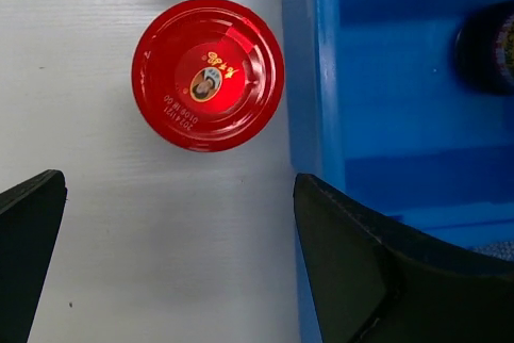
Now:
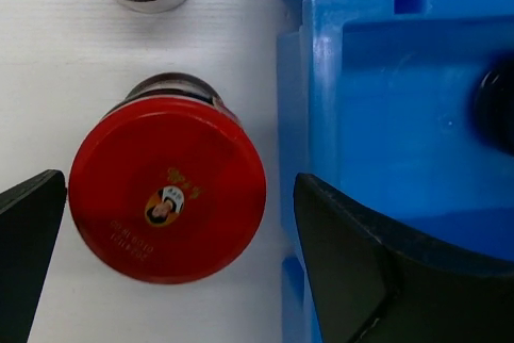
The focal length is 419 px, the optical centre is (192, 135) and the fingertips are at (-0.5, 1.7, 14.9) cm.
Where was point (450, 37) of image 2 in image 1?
out of view
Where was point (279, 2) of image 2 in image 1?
out of view
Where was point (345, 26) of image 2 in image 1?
out of view
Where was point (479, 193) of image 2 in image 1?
[466, 132]
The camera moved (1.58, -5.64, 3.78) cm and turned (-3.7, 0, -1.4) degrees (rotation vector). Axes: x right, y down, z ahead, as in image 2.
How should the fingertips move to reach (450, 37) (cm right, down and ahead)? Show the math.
Match in image 1: out of view, so can't triangulate
Depth by eye ≈ 25.8 cm
Right of the camera ≈ 16.1 cm
Down from the camera ≈ -6.1 cm
From the fingertips = (right, down, depth) - fingertips = (16.1, -6.1, 25.8) - (-0.5, 1.7, 14.9) = (16.6, -7.8, 10.9) cm
Would closing now pinch that exact spot? no
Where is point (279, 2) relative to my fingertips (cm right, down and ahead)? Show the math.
Match in image 1: out of view, so can't triangulate
Depth by eye ≈ 25.4 cm
Right of the camera = (x - centre x) · depth / focal length = (279 - 192) · 25.4 / 419 = 5.3 cm
Down from the camera = (y - centre y) · depth / focal length = (2 - 135) · 25.4 / 419 = -8.1 cm
From the fingertips = (right, down, depth) - fingertips = (5.3, -8.1, 25.4) - (-0.5, 1.7, 14.9) = (5.8, -9.8, 10.5) cm
Would closing now pinch that exact spot? no
